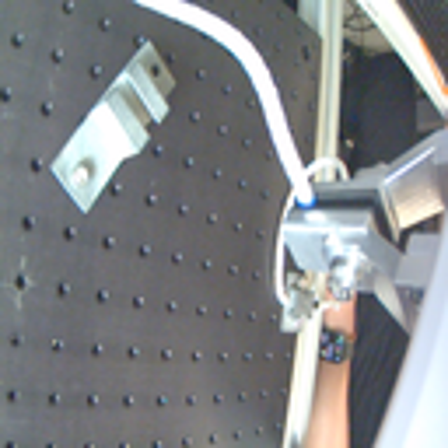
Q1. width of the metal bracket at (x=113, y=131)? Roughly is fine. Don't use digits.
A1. three centimetres

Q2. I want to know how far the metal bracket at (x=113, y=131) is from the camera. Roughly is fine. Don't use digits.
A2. twenty centimetres

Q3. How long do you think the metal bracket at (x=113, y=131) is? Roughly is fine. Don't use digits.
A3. eight centimetres

